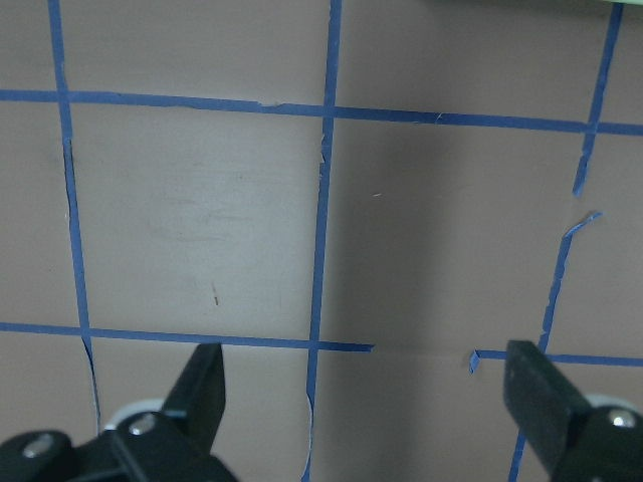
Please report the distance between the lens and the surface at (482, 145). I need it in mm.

430 millimetres.

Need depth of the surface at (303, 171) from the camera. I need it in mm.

437 millimetres.

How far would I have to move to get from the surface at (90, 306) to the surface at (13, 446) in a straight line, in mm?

429 millimetres.

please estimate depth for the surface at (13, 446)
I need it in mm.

92 millimetres.

